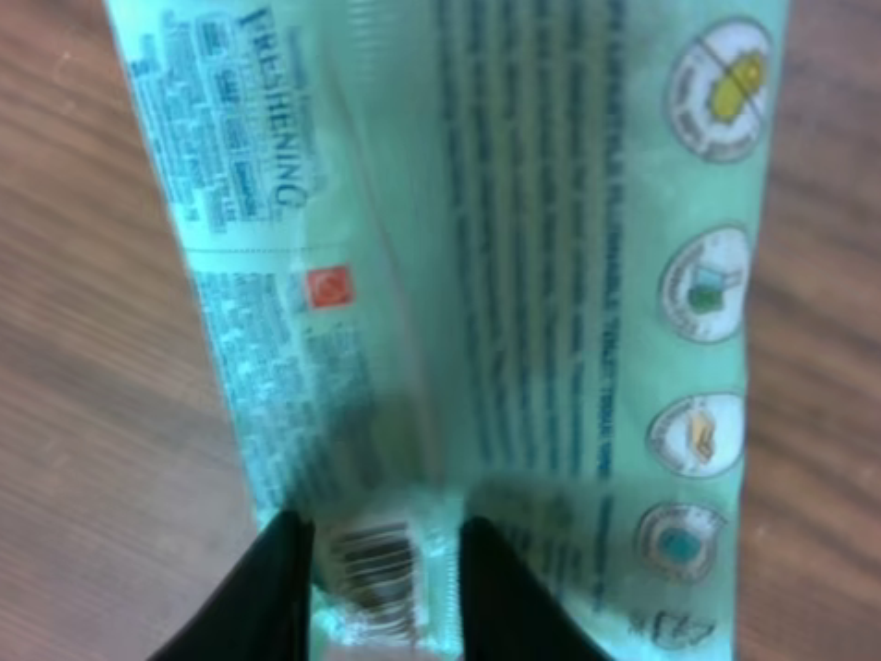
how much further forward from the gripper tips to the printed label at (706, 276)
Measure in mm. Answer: 16 mm
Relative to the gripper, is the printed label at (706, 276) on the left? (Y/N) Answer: N
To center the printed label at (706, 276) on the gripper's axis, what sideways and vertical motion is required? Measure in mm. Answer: 48 mm to the right / 40 mm up
